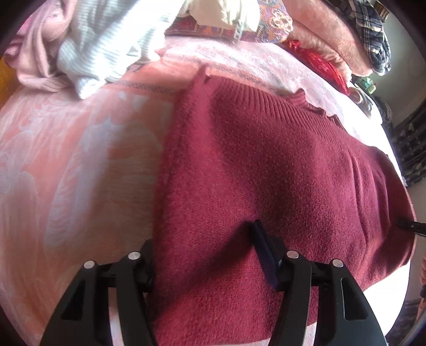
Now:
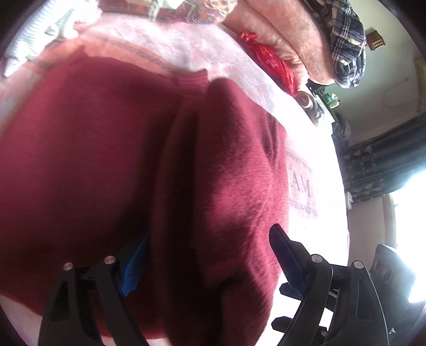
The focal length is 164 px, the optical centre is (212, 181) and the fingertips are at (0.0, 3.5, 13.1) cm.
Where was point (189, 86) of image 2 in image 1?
[300, 105]
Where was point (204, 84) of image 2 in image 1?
[306, 102]
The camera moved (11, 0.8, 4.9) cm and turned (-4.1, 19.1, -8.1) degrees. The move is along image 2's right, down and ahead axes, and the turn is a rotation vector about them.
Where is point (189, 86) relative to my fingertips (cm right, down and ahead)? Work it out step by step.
Match in image 1: (300, 105)
Lens distortion: too large to triangulate
Estimated depth ~ 19.6 cm
Right of the camera ~ -3.1 cm
Down from the camera ~ -12.9 cm
Offset = (right, down, depth) - fingertips = (-3.1, -12.9, 19.6) - (0.0, 3.5, 13.1) = (-3.1, -16.4, 6.5) cm
Between the fingers? no
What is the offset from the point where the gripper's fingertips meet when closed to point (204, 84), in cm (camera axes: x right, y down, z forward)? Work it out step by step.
Match in image 1: (306, 102)
Lens distortion: too large to triangulate
Estimated depth ~ 21.2 cm
Right of the camera ~ -1.2 cm
Down from the camera ~ -14.3 cm
Offset = (right, down, depth) - fingertips = (-1.2, -14.3, 21.2) - (0.0, 3.5, 13.1) = (-1.2, -17.8, 8.1) cm
Between the fingers? no
